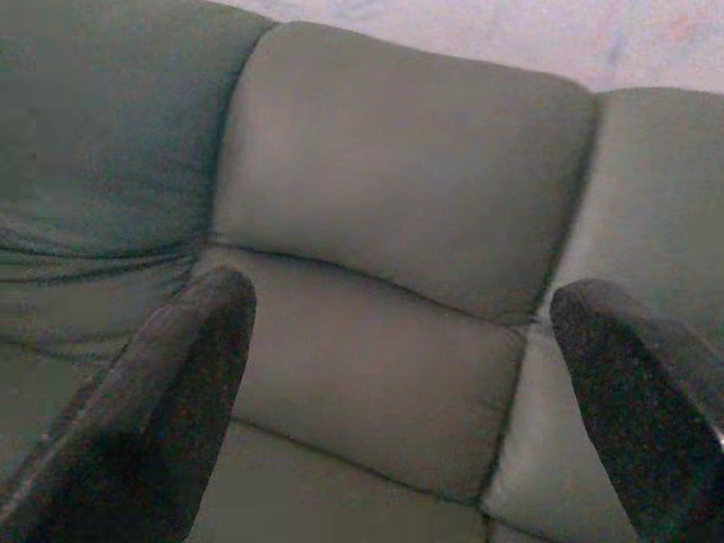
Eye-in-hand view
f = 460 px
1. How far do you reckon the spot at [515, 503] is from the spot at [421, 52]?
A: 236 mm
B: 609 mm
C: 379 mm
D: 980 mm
B
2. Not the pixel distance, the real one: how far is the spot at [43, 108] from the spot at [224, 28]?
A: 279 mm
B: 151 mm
A
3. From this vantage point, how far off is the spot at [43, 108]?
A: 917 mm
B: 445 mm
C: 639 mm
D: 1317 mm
C
